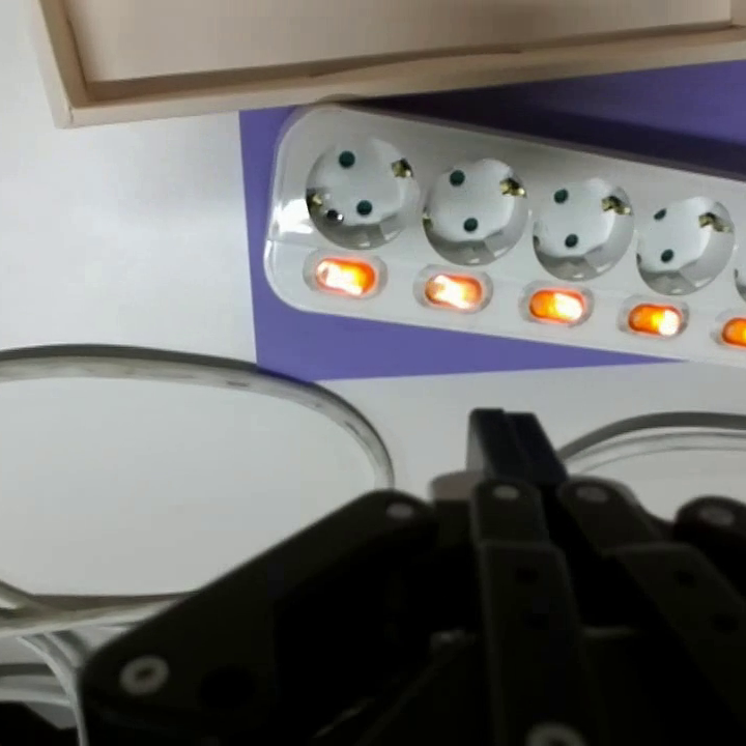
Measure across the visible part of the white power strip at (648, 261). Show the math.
Real size ≈ 7.4 cm
Opposite edges: (635, 354), (663, 168)
Apparent size = √((663 − 635)² + (354 − 168)²) = 188 px
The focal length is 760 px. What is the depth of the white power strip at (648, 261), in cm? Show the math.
Distance from the camera = focal length × real size ÷ apparent size = 760 × 7.4 ÷ 188 = 29.9 cm
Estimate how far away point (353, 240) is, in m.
0.28
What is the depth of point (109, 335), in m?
0.32
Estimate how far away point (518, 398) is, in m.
0.35
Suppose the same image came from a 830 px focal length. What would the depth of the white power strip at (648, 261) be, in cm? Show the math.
Distance from the camera = focal length × real size ÷ apparent size = 830 × 7.4 ÷ 188 = 32.7 cm
